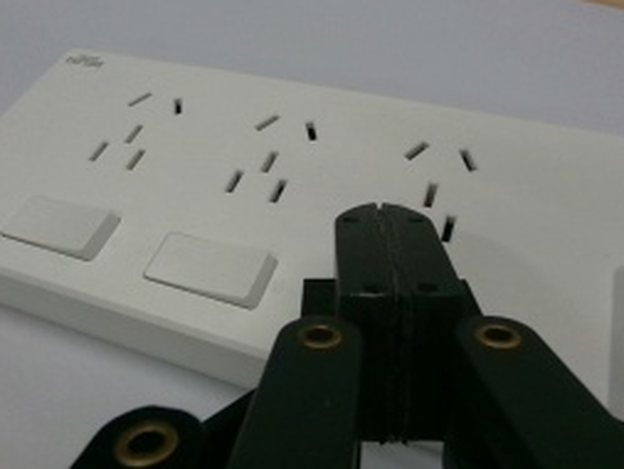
From where the picture was taken, the surface at (139, 99) is about 16.5 cm away.
In camera coordinates, the surface at (462, 196) has a depth of 12.9 cm.
Seen from the camera, the surface at (487, 67) lies at a depth of 19.5 cm.
Of the surface at (176, 233) and the surface at (319, 460), the more remote from the camera is the surface at (176, 233).
The range from the camera to the surface at (583, 292) is 11.0 cm.
